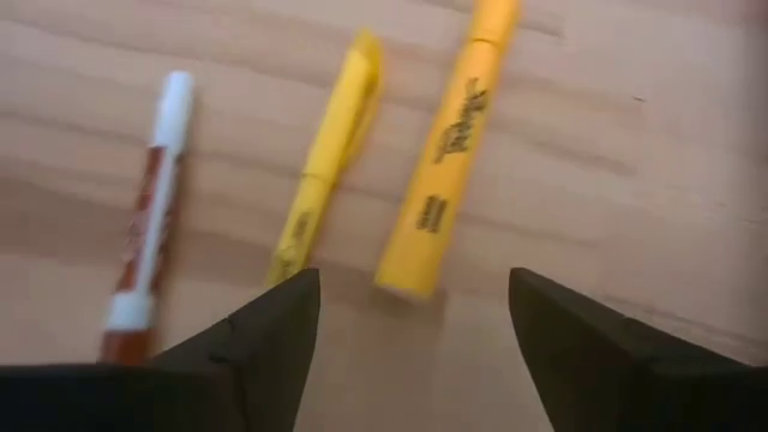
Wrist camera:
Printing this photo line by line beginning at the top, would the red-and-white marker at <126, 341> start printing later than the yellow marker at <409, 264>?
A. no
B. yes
B. yes
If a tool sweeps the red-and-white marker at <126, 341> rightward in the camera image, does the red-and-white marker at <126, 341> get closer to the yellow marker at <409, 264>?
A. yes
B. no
A. yes
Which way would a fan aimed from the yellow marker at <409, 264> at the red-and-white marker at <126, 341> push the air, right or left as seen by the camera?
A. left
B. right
A. left
